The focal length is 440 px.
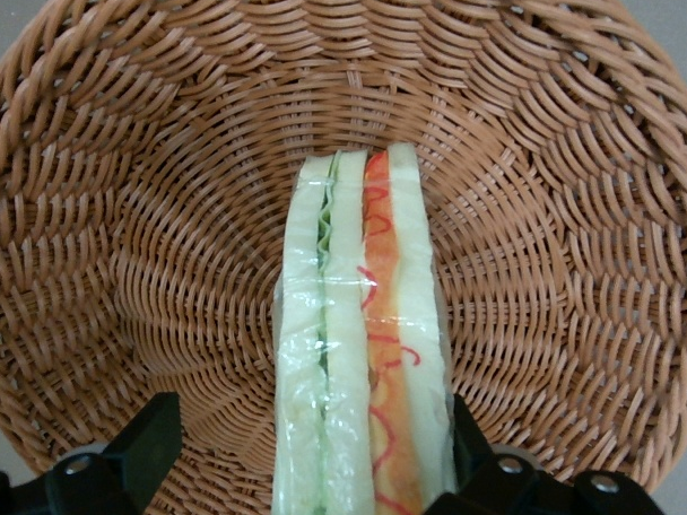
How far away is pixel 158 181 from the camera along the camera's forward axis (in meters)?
0.199

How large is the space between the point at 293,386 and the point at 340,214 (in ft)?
0.198

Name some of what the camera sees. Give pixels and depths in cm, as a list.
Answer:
- plastic-wrapped triangular white-bread sandwich (359, 357): 12.5 cm
- round reddish-brown wicker basket (118, 209): 20.2 cm

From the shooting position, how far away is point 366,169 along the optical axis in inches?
6.54

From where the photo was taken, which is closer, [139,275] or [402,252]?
[402,252]

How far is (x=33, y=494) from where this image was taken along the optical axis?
3.98 inches

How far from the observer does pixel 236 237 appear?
0.665ft

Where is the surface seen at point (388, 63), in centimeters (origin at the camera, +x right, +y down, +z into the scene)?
(1.8, -7.7, 17.3)

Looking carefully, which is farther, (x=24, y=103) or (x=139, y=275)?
(x=139, y=275)

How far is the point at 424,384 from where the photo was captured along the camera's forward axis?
0.407 feet

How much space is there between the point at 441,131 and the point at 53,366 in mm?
201

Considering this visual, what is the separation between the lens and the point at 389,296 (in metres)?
0.134

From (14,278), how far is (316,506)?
0.158m

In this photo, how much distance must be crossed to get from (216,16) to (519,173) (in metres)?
0.132

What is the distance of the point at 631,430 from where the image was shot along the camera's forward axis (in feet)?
0.590

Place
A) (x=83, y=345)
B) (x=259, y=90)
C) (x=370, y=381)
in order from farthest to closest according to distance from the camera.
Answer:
(x=83, y=345) → (x=259, y=90) → (x=370, y=381)

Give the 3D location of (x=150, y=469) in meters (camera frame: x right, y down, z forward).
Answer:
(-0.056, 0.061, 0.126)

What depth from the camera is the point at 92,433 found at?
0.207 m
